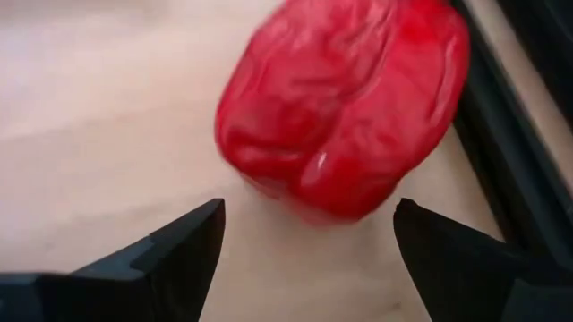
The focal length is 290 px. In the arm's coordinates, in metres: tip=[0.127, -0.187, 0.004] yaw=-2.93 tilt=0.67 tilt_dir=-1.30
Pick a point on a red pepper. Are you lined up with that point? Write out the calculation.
Red pepper: pixel (345, 106)
Spot straight below the gripper: (315, 210)
Offset right in the picture ≈ 0.009 m
Offset up in the picture ≈ 0.026 m
Picture right, in the arm's axes = (cos(yaw), sin(yaw)) = (cos(-2.93), sin(-2.93)) = (-0.978, -0.210)
Picture up, in the arm's axes = (-sin(yaw), cos(yaw)) = (0.210, -0.978)
Move = offset right × picture right + offset up × picture up = 0.009 × (-0.978, -0.210) + 0.026 × (0.210, -0.978) = (-0.003, -0.027) m
New position = tip + move = (0.127, -0.187) + (-0.003, -0.027) = (0.124, -0.214) m
Distance to move = √((-0.003)² + (-0.027)²) = 0.027 m
Lined up (within 0.02 m)? 0.027 ≥ 0.02, so no
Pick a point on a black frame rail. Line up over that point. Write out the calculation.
Black frame rail: pixel (501, 153)
Spot straight below the gripper: (315, 210)
Offset right in the picture ≈ 0.079 m
Offset up in the picture ≈ 0.024 m
Picture right, in the arm's axes = (cos(yaw), sin(yaw)) = (cos(-2.93), sin(-2.93)) = (-0.978, -0.210)
Picture up, in the arm's axes = (-sin(yaw), cos(yaw)) = (0.210, -0.978)
Move = offset right × picture right + offset up × picture up = 0.079 × (-0.978, -0.210) + 0.024 × (0.210, -0.978) = (-0.072, -0.040) m
New position = tip + move = (0.127, -0.187) + (-0.072, -0.040) = (0.055, -0.227) m
Distance to move = √((-0.072)² + (-0.040)²) = 0.082 m
Lined up to begin with (within 0.02 m)? 0.082 ≥ 0.02, so no
